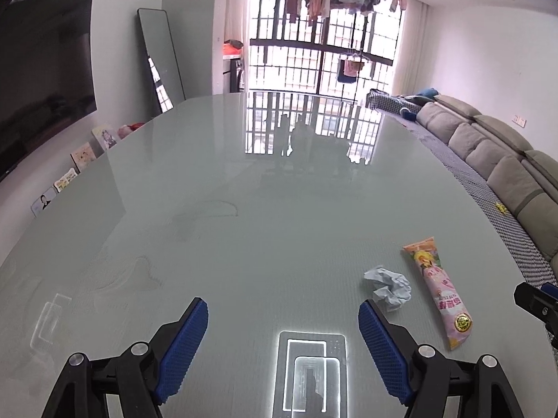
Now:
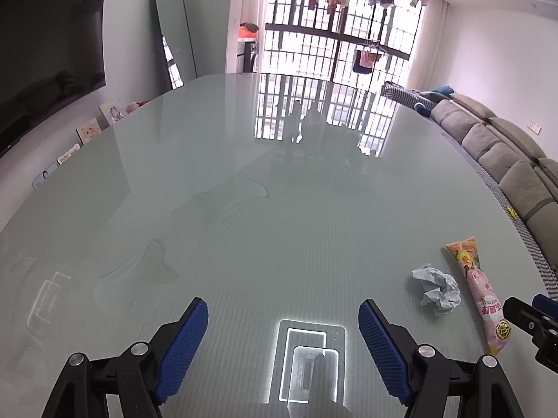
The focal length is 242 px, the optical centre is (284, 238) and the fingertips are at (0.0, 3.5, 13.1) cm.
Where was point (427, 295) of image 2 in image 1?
[376, 293]
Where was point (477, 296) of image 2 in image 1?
[434, 292]
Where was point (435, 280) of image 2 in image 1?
[382, 279]
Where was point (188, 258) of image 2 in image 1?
[175, 271]
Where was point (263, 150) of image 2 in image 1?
[254, 165]
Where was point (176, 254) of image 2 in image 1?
[164, 268]
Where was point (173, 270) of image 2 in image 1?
[163, 283]
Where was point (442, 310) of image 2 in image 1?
[392, 307]
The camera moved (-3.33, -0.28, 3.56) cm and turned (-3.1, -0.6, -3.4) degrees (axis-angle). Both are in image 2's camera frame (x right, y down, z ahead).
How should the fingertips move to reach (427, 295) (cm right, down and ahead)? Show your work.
Match in image 1: (376, 293)
Lens distortion: too large to triangulate
Estimated depth ≈ 16.2 cm
Right of the camera ≈ 11.3 cm
Down from the camera ≈ 4.5 cm
From the fingertips = (right, down, depth) − fingertips = (11.3, 4.5, 16.2) − (0.0, 3.5, 13.1) = (11.3, 1.0, 3.1) cm
Between the fingers? no
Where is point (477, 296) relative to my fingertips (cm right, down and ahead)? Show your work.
Match in image 1: (434, 292)
Lens distortion: too large to triangulate
Estimated depth ≈ 16.6 cm
Right of the camera ≈ 18.0 cm
Down from the camera ≈ 5.4 cm
From the fingertips = (right, down, depth) − fingertips = (18.0, 5.4, 16.6) − (0.0, 3.5, 13.1) = (18.0, 1.9, 3.5) cm
Between the fingers? no
